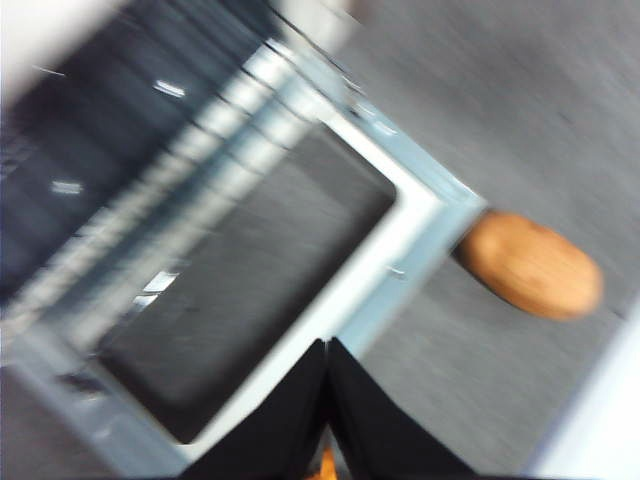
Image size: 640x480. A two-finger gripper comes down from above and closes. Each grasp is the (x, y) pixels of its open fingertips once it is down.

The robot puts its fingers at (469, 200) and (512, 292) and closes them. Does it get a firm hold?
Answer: No

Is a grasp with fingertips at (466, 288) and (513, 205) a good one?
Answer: Yes

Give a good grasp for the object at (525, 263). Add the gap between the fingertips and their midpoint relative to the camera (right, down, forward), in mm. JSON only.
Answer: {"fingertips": [[493, 316], [554, 222]], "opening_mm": 86, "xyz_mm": [143, 20, 329]}

